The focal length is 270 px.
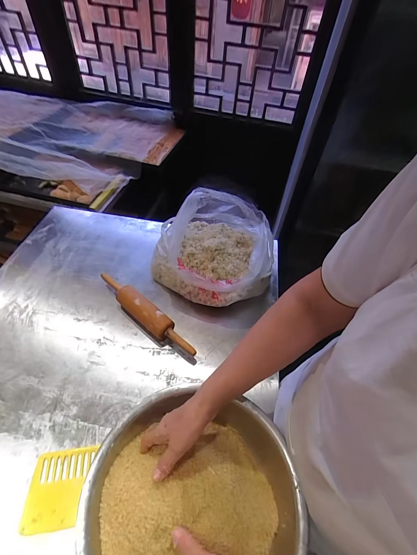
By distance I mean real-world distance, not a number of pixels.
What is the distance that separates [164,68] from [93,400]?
4.872 feet

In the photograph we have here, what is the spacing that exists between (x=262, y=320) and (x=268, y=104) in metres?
1.191

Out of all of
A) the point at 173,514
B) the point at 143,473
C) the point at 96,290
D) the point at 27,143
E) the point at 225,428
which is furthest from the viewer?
the point at 27,143

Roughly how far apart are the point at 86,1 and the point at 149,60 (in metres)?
0.320

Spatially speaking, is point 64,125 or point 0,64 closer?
point 64,125

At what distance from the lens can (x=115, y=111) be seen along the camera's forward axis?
1.429m

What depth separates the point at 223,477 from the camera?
45.8cm

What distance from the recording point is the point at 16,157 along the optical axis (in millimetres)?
1090

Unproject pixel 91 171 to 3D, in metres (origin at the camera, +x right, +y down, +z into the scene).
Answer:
(-0.496, -0.449, 1.154)

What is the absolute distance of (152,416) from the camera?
1.713ft

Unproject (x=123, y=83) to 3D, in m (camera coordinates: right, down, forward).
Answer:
(-0.446, -1.017, 1.423)

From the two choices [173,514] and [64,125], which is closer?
[173,514]

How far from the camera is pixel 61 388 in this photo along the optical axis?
59.4 cm

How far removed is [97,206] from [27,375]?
2.246 feet

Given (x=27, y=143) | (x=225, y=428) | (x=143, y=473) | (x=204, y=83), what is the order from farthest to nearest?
1. (x=204, y=83)
2. (x=27, y=143)
3. (x=225, y=428)
4. (x=143, y=473)

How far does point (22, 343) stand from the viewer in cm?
66.0

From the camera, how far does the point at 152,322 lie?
2.138ft

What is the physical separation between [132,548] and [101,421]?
23.0cm

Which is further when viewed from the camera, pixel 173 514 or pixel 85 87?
pixel 85 87

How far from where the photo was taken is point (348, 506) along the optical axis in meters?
0.302

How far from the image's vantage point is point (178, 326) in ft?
2.315

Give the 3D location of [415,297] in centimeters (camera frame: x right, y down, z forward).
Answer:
(16.8, 1.7, 22.2)

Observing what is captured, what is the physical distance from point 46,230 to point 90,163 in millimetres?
434
